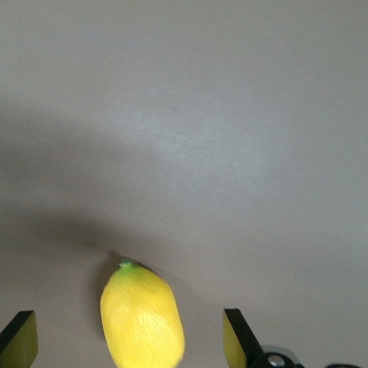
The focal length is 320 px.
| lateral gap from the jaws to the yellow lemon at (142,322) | 0.005 m right |
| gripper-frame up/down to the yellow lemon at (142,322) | 0.031 m down |
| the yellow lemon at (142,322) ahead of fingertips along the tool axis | 0.049 m |
